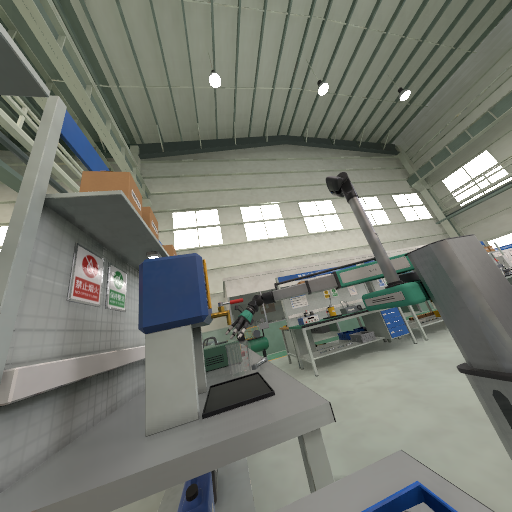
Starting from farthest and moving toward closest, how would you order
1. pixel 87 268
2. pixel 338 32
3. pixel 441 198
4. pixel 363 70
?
pixel 441 198
pixel 363 70
pixel 338 32
pixel 87 268

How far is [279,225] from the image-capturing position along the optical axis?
42.822 feet

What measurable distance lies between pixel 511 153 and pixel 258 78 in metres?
17.727

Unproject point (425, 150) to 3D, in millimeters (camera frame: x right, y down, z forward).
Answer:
(15656, -9745, 16691)

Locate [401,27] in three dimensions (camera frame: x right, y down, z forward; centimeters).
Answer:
(901.9, -1416.4, 1120.1)

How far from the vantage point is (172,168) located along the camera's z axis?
13562 millimetres

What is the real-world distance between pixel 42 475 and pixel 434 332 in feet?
20.323

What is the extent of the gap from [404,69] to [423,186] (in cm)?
908.9

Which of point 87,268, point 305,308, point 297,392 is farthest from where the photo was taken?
point 305,308

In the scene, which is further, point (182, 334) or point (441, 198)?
point (441, 198)

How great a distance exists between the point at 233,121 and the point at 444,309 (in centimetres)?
1730.9

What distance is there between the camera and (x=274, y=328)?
679.3cm

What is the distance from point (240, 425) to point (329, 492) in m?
0.266

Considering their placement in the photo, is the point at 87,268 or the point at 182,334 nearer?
the point at 182,334

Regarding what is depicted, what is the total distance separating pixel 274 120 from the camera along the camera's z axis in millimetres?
15191

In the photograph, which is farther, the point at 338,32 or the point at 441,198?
the point at 441,198

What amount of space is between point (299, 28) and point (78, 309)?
56.262 ft

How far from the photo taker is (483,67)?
1275.8 centimetres

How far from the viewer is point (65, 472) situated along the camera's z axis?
16.04 inches

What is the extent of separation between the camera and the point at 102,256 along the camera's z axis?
2.822 feet

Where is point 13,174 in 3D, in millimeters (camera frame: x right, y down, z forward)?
(-5976, -2008, 4453)

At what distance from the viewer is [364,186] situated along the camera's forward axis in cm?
1619.5

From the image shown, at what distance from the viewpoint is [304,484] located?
1229 mm
